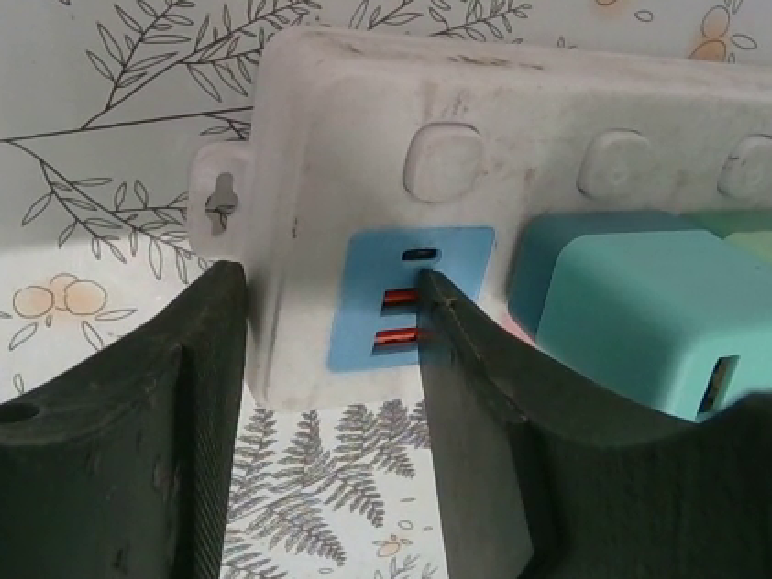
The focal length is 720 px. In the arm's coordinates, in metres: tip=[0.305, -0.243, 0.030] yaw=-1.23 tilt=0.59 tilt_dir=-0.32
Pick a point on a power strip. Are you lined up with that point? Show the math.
Power strip: at (409, 134)
Spot straight below the gripper: (329, 280)
Error right in the image ≈ 0.013 m
Error up in the image ≈ 0.034 m
Image right, in the arm's axes = (cos(yaw), sin(yaw)) = (cos(-1.23), sin(-1.23)) = (0.334, -0.942)
Image up, in the arm's axes = (-sin(yaw), cos(yaw)) = (0.942, 0.334)
Move = error right · image right + error up · image up = 0.013 · (0.334, -0.942) + 0.034 · (0.942, 0.334) = (0.036, -0.001) m
Target = tip + move = (0.305, -0.243) + (0.036, -0.001) = (0.341, -0.244) m
Length of the move = √(0.036² + (-0.001)²) = 0.036 m
Lined up (within 0.02 m)? 0.036 ≥ 0.02, so no
